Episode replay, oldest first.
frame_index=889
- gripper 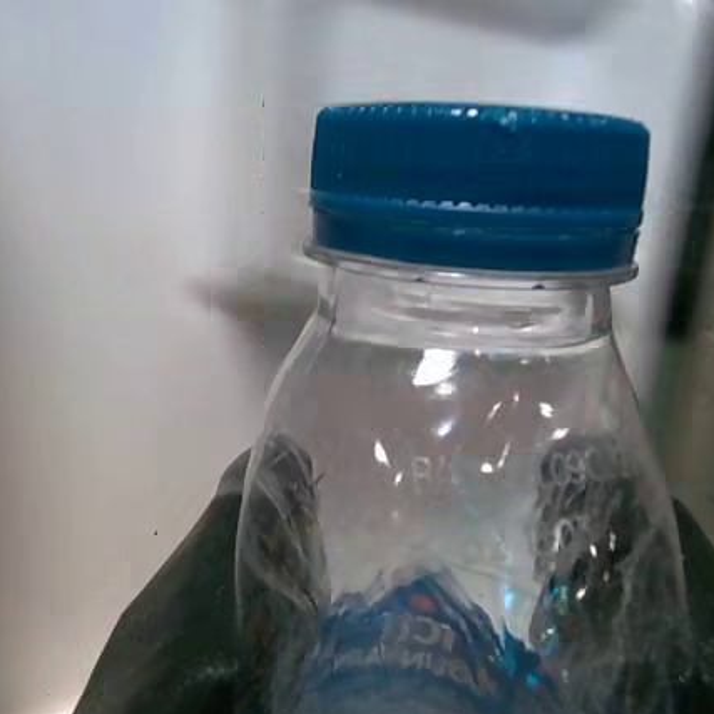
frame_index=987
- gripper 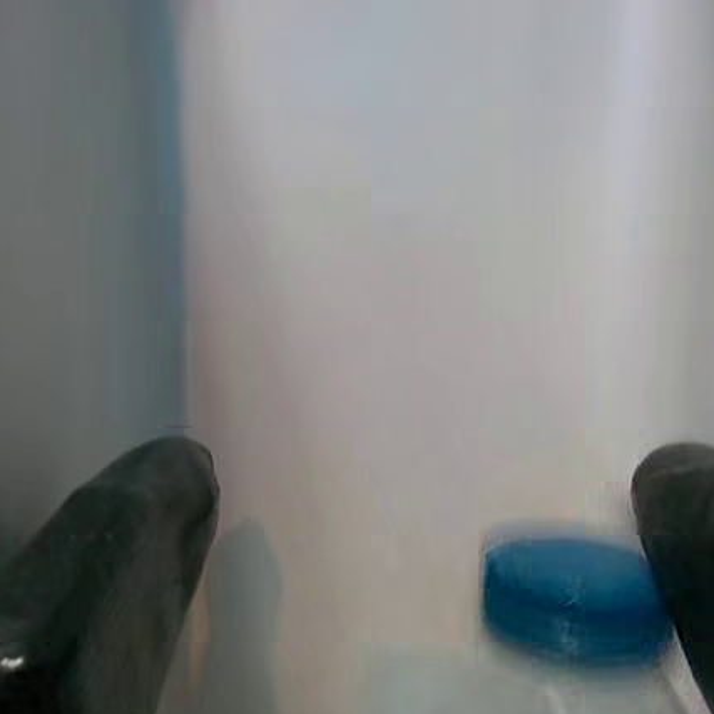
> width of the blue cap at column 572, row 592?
24 mm.
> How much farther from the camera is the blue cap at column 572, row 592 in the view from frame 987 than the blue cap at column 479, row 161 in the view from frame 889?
32 mm.
